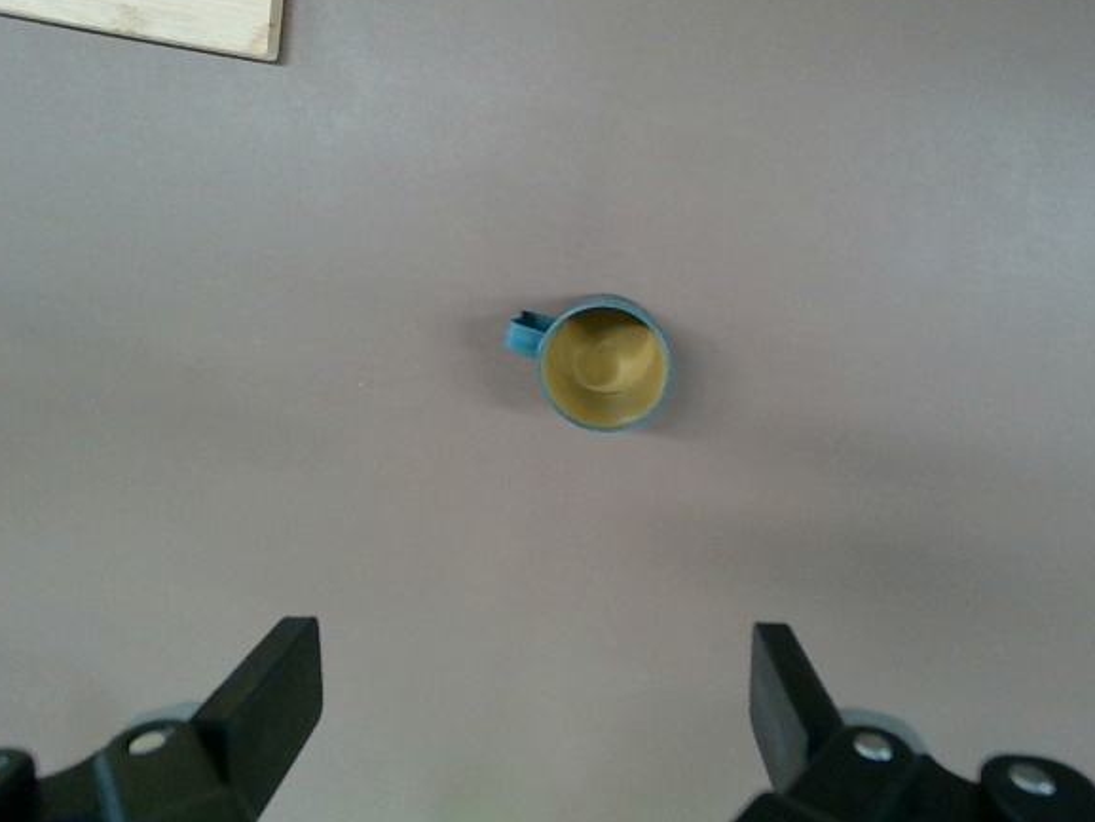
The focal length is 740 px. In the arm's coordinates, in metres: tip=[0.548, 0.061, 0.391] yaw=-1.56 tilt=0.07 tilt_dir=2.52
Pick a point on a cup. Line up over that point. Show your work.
Cup: pixel (600, 354)
Spot straight below the gripper: (592, 361)
Error right in the image ≈ 0.006 m
Error up in the image ≈ 0.006 m
Image right, in the arm's axes = (cos(yaw), sin(yaw)) = (cos(-1.56), sin(-1.56)) = (0.011, -1.000)
Image up, in the arm's axes = (-sin(yaw), cos(yaw)) = (1.000, 0.011)
Move = error right × image right + error up × image up = 0.006 × (0.011, -1.000) + 0.006 × (1.000, 0.011) = (0.006, -0.006) m
Goal = tip + move = (0.548, 0.061) + (0.006, -0.006) = (0.554, 0.055) m
Length of the move = √(0.006² + (-0.006)²) = 0.008 m
Lined up before moving (within 0.02 m)? 0.008 < 0.02, so yes
